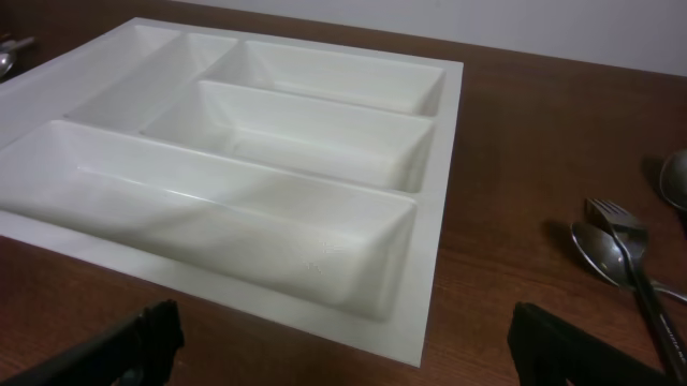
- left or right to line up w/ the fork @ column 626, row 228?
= right
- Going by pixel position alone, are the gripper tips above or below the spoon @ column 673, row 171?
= Below.
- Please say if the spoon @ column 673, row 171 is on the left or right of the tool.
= right
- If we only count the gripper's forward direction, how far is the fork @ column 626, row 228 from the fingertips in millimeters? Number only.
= 146
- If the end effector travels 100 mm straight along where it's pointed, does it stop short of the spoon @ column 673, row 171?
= Yes.
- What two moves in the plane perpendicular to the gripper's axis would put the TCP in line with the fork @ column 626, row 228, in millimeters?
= right: 207, then down: 58
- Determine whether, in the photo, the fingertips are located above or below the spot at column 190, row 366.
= Above.
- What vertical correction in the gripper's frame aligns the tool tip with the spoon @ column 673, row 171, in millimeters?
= down: 39
